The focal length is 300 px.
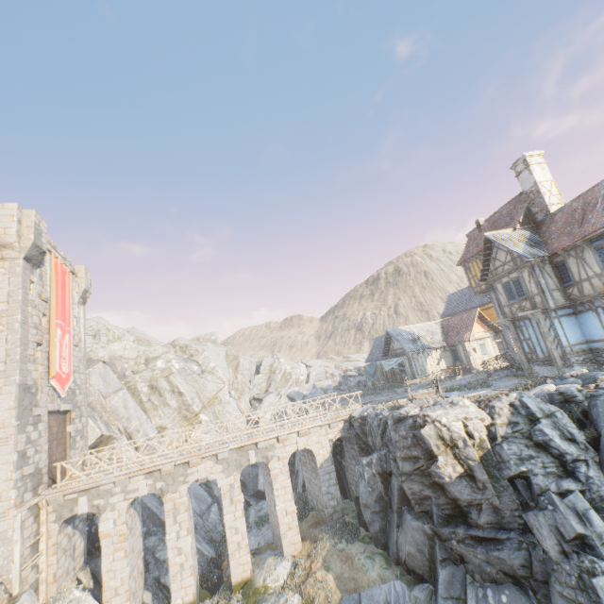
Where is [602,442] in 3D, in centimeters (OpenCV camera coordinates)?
(1072, 500, 1077)

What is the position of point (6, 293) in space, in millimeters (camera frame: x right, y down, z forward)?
(-14887, -404, 15195)

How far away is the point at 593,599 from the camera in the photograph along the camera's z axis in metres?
9.05

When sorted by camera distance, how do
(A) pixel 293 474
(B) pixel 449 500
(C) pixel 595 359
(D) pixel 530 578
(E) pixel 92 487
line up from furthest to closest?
(A) pixel 293 474 → (C) pixel 595 359 → (E) pixel 92 487 → (B) pixel 449 500 → (D) pixel 530 578

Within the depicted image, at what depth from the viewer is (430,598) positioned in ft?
40.9

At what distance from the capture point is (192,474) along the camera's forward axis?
17.3 meters

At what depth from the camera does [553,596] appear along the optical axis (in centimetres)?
975

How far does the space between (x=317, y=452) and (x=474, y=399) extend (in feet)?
33.2

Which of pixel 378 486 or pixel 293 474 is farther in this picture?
pixel 293 474

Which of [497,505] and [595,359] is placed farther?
[595,359]

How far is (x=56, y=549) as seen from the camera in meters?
14.8

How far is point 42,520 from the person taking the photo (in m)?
14.8

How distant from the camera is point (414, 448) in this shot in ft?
46.5

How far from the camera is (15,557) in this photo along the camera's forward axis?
1255 cm

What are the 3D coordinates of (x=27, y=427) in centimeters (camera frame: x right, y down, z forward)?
(-1327, 605, 1462)

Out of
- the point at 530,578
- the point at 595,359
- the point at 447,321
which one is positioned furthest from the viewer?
the point at 447,321

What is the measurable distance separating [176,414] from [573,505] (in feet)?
104

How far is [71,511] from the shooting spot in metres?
15.3

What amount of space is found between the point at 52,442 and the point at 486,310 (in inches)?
1566

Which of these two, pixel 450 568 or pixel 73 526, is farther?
pixel 73 526

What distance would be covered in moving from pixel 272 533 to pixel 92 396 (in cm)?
1828

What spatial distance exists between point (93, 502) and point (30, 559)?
2779 millimetres

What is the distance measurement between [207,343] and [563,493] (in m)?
38.6
